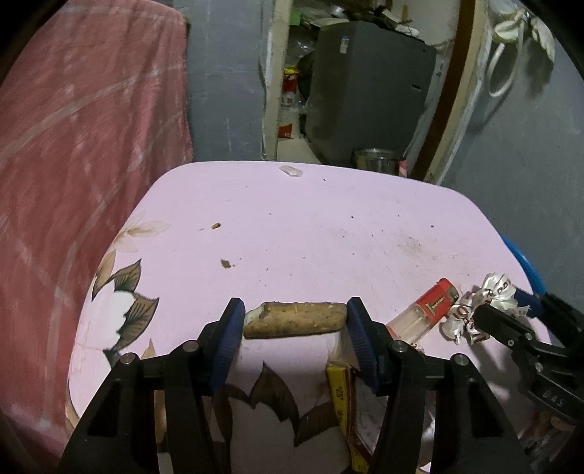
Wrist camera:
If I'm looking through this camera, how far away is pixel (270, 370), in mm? Around 104 millimeters
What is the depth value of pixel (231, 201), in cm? Around 19.1 centimeters
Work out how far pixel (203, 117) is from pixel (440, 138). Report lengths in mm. Around 890 millimeters
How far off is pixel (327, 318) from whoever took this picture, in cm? Around 11.1 centimeters
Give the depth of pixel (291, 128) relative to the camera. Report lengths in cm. Around 142.0 centimeters
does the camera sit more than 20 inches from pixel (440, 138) Yep
